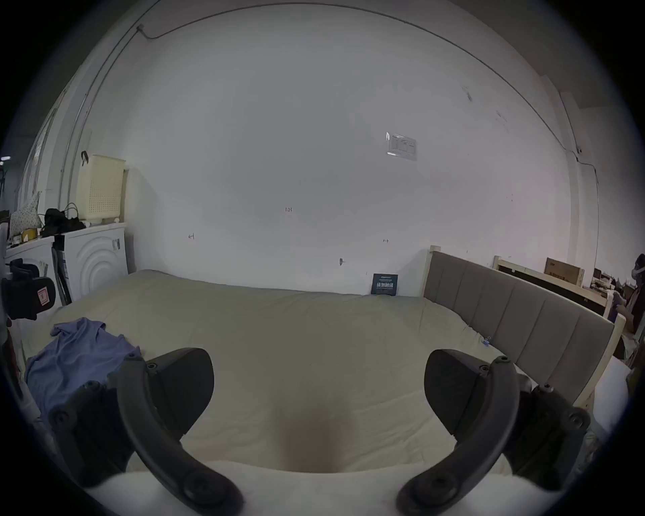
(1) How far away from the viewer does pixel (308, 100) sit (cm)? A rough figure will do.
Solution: 92 centimeters.
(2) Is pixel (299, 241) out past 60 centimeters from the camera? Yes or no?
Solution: Yes.
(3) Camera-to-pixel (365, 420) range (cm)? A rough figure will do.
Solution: 32 centimeters.
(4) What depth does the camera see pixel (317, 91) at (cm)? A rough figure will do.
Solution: 91 centimeters.
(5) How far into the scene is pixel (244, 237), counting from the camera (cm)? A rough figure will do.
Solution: 107 centimeters.
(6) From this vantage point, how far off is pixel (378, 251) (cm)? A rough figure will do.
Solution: 116 centimeters.
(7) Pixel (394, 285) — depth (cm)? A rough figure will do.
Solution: 121 centimeters.
